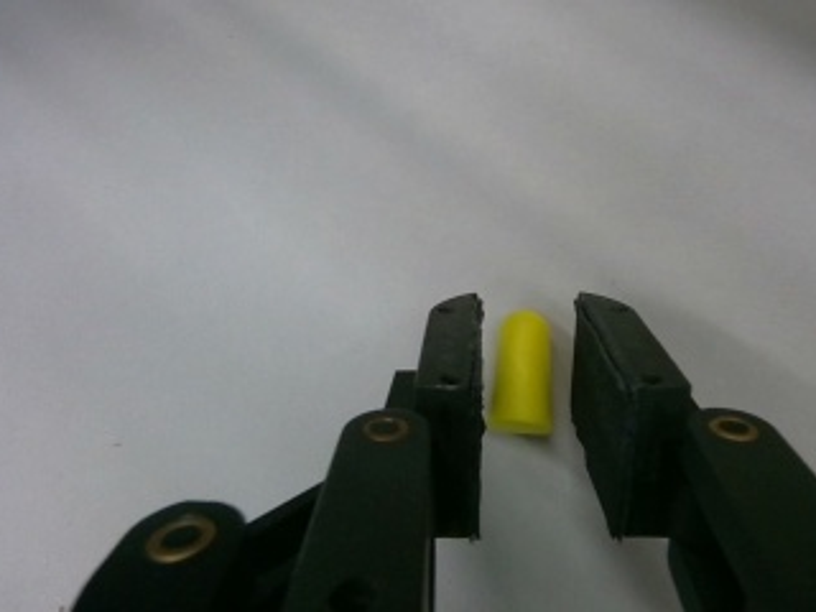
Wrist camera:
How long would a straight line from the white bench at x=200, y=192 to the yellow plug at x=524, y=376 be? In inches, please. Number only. 3.9
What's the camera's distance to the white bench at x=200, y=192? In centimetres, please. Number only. 14.3
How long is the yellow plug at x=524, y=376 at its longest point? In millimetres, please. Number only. 24
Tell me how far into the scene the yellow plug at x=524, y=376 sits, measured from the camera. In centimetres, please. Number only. 10.4
